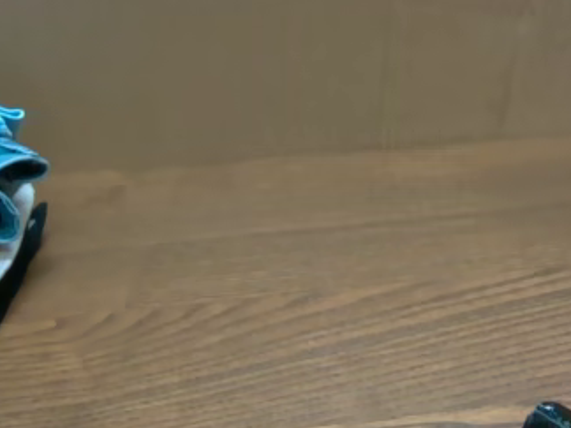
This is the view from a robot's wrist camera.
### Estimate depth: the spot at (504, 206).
That's 53.0 cm.

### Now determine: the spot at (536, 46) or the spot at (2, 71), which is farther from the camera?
The spot at (536, 46).

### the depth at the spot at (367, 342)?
37.0 cm or so.

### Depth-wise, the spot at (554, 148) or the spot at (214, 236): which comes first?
The spot at (214, 236) is closest.

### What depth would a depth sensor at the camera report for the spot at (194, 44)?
55.7 cm.

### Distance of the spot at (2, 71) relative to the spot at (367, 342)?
Just about 42.5 cm.

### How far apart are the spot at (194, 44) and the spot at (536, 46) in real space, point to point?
36.4 cm

